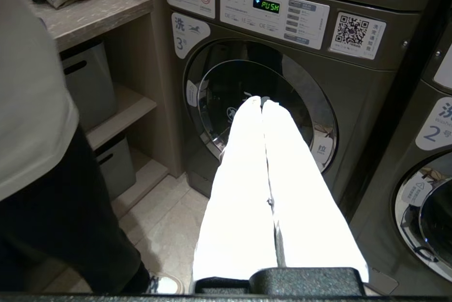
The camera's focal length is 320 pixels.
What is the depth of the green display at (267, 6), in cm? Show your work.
Actual span ≈ 6.7 cm
Endpoints: (253, 2), (279, 9)
Span in the image = √((279 - 253)² + (9 - 2)²) = 27 px
Depth = focal length · actual span / span in the image = 320 · 6.7 / 27 = 79.4 cm
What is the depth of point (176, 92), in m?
1.226
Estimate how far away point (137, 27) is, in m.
1.104
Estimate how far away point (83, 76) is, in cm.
103.4
